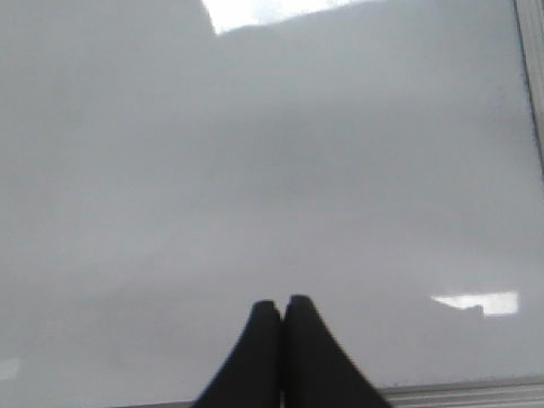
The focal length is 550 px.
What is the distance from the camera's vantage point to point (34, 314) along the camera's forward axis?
0.772 ft

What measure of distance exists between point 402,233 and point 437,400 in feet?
0.20

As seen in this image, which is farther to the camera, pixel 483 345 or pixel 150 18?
pixel 150 18

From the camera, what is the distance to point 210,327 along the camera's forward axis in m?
0.22

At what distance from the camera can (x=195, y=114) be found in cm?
23.2

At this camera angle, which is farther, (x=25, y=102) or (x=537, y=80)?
(x=25, y=102)

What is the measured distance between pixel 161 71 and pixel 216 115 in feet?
0.10

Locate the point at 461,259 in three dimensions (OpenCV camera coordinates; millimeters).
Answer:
(72, 21, 210)

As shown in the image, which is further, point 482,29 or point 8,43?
point 8,43

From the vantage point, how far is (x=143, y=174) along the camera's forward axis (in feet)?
0.77

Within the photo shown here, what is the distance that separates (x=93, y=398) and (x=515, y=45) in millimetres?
219

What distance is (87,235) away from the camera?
0.771 feet

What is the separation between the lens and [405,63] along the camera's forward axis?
22.0 centimetres

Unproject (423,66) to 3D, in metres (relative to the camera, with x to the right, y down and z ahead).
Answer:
(0.061, -0.055, 0.219)

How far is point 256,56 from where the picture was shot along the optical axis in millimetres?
229

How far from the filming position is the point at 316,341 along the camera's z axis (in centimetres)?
9.4

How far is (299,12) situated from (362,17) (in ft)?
0.09

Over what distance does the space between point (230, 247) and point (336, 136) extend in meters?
0.06

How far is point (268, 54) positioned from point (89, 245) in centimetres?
11.0

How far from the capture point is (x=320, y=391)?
3.11 inches

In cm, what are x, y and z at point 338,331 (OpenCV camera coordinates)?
(2.6, 4.9, 21.5)
